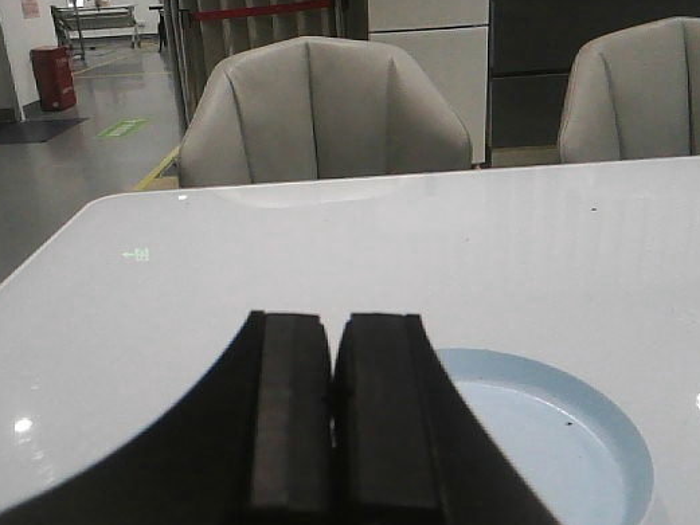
Question: Give a pixel on the plate, and its distance along the optical axis in cm.
Answer: (547, 446), 39.6 centimetres

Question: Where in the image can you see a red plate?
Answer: I don't see the red plate anywhere in the frame.

